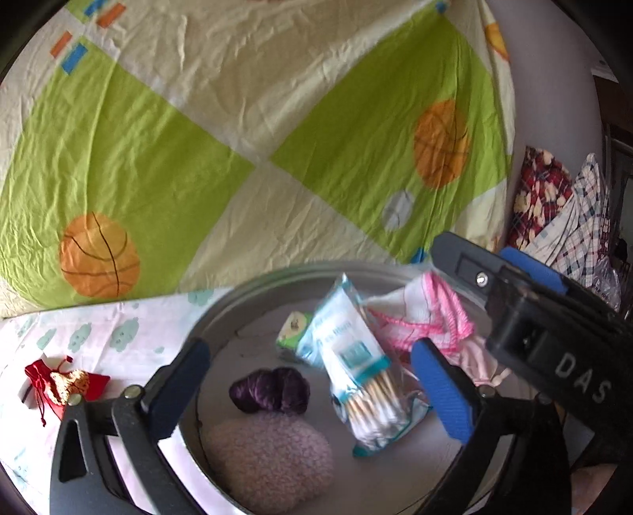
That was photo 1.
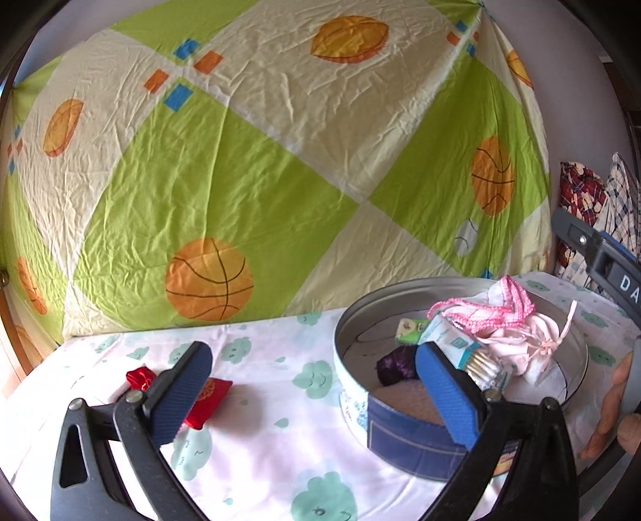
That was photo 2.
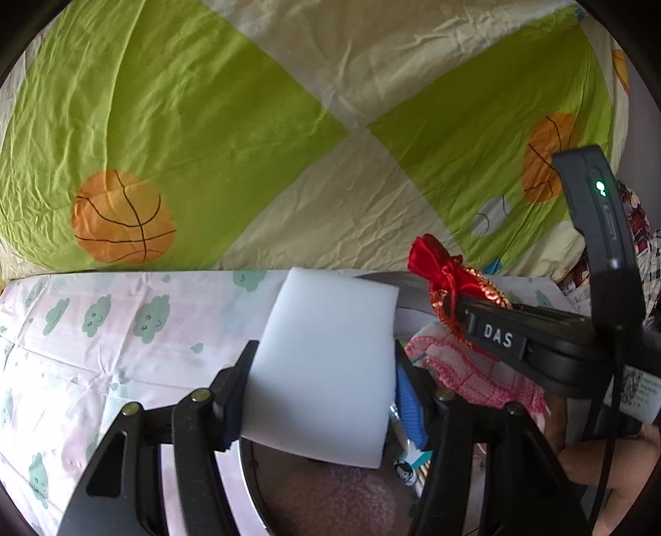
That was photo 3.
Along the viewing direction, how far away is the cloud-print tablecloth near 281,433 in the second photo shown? 18.8 cm
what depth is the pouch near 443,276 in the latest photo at 17.2 cm
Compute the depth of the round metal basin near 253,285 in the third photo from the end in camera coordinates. 24.3 cm
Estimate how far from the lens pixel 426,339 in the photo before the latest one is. 22.8 cm
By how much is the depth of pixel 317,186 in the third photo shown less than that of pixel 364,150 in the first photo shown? 6.7 cm
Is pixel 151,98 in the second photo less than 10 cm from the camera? No
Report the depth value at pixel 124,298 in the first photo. 29.9 cm
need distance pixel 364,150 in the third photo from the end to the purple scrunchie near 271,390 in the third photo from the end 31.8 cm
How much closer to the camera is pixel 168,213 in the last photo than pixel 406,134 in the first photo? 9.0 cm
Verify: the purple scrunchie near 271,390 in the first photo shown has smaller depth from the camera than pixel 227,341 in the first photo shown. Yes
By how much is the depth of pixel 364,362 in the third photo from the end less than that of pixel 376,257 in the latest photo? 17.8 cm
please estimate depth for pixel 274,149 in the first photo 26.3 cm
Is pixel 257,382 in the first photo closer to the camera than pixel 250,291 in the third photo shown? Yes
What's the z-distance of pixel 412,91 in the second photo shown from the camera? 29.8 cm
